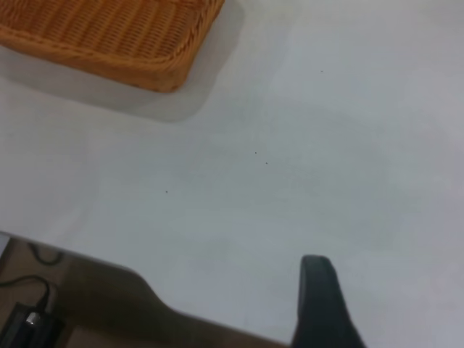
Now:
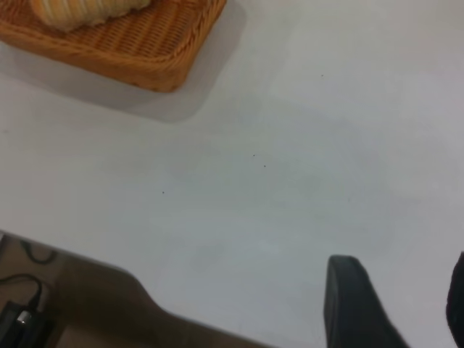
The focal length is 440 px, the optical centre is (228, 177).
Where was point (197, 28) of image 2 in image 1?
[196, 28]
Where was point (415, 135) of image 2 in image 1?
[416, 129]
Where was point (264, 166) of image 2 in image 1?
[266, 163]
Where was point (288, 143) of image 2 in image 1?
[289, 140]
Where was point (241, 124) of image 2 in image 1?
[242, 122]
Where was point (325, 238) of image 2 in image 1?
[327, 233]
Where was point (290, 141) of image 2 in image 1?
[291, 138]
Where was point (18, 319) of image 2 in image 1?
[27, 320]
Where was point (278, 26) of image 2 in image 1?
[276, 23]
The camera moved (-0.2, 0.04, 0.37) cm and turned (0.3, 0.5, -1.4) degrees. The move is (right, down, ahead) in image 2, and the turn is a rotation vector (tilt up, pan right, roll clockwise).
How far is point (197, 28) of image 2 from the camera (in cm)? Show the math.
Match in image 1: (196, 28)
Lens distortion: small
With the camera's turn undone = (196, 28) rotated by (-0.3, -0.5, 1.4) degrees = (196, 30)
Shift in y = 30 - 28 = 2 px, too small to triangulate
Depth: about 44.0 cm
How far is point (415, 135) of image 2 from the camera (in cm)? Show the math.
Match in image 1: (416, 129)
Lens distortion: small
With the camera's turn undone = (416, 129) rotated by (-0.3, -0.5, 1.4) degrees = (412, 136)
Shift in x = 412 - 415 = -3 px, too small to triangulate
Depth: about 48.2 cm
